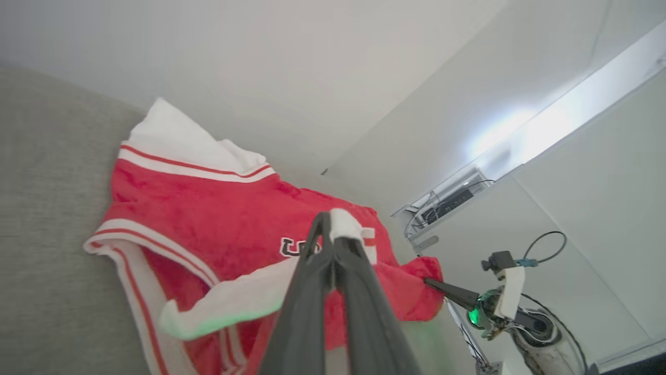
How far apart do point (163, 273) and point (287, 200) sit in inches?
7.00

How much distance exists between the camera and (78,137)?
0.20m

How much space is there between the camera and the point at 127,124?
24.6cm

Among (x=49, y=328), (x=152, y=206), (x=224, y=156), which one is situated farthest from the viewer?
(x=224, y=156)

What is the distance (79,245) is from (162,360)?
8.9 centimetres

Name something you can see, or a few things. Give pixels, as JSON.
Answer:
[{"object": "pale wall", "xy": [312, 63]}]

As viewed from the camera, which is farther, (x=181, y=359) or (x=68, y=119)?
(x=68, y=119)

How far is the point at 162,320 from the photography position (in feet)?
0.48

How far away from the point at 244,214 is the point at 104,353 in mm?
137

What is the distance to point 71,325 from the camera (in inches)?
5.05

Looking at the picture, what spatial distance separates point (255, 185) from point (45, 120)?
0.18 metres

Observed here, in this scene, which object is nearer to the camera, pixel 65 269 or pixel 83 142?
pixel 65 269

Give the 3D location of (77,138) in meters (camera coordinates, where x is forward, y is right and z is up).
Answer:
(0.201, -0.206, 0.035)

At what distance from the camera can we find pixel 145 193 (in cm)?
19.5

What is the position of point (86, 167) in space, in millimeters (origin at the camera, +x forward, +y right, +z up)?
(190, -188, 10)

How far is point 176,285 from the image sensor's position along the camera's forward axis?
0.16 metres

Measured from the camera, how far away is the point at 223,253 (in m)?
0.20

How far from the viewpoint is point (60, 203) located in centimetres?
16.1
